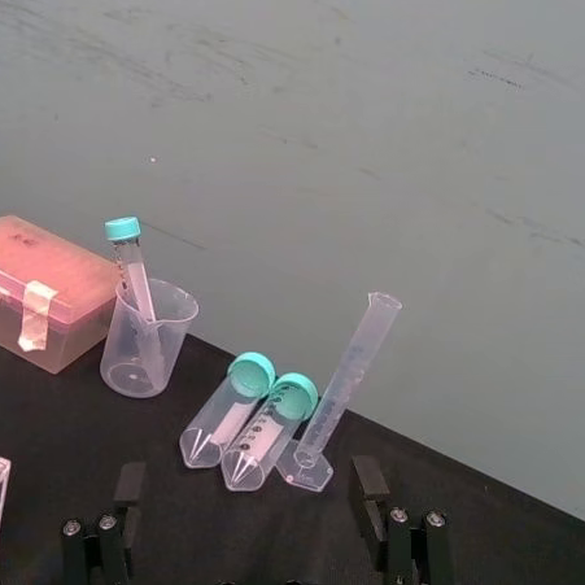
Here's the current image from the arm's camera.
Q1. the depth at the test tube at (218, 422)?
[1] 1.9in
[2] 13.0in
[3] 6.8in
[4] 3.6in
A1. 2

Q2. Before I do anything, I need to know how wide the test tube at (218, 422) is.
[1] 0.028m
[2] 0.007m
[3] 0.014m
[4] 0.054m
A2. 1

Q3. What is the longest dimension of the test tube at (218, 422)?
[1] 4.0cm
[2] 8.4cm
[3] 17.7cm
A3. 2

